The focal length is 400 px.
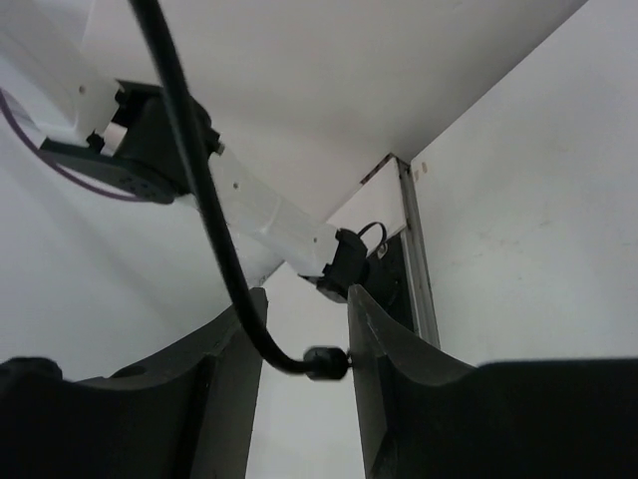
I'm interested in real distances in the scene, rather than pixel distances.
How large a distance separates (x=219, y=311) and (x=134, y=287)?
10.23 inches

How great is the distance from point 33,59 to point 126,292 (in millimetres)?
999

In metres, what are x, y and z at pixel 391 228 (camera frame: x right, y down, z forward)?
(0.117, -0.024, 0.655)

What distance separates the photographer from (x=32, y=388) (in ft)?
0.11

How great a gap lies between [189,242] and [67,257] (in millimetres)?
347

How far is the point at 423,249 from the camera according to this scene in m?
0.57

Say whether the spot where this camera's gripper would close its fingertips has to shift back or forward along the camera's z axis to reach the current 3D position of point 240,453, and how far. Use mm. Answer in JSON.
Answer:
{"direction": "back", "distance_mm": 47}

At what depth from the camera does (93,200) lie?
0.92 m

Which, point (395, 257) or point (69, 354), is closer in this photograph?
point (395, 257)

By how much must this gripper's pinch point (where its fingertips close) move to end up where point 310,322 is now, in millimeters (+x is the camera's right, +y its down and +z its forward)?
(-15, 133, 602)

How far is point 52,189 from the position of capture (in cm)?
89.4

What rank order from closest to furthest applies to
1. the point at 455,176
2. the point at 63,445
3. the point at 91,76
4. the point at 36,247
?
the point at 63,445 → the point at 91,76 → the point at 455,176 → the point at 36,247

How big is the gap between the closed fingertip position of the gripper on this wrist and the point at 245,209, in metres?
0.28

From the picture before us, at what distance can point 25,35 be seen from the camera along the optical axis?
0.883 feet

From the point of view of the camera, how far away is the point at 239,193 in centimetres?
39.9

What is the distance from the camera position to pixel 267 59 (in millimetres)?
656

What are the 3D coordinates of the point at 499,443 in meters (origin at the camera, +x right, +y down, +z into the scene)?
(0.015, 0.016, 0.032)

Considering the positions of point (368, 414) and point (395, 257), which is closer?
point (368, 414)

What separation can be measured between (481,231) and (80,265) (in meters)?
1.05

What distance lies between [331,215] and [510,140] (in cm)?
45.9

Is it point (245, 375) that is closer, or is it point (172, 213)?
point (245, 375)

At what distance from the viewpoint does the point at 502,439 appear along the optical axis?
0.103ft

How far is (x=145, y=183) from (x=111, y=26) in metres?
0.40

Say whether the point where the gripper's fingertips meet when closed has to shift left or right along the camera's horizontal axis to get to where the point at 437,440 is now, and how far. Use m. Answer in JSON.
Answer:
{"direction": "right", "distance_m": 0.020}

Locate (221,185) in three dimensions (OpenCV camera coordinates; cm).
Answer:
(-9.6, -5.6, 38.3)

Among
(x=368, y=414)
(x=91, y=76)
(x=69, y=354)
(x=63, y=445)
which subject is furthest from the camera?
(x=69, y=354)

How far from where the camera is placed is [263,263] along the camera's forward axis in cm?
105.8
